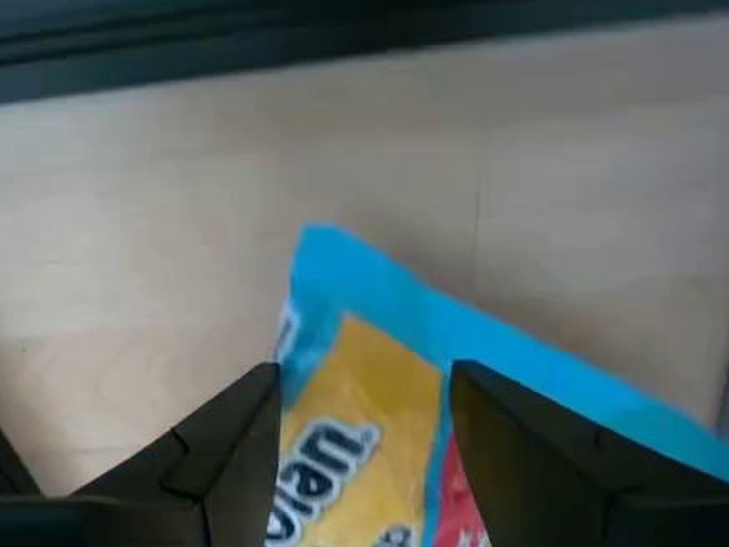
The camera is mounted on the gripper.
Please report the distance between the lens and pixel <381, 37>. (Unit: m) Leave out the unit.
0.101
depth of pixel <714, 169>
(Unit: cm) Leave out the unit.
12.3
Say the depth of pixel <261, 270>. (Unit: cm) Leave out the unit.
13.5
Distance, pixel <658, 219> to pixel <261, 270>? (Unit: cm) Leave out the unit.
9.4
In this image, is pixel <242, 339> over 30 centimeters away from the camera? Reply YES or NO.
NO
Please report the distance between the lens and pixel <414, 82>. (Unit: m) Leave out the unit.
0.110
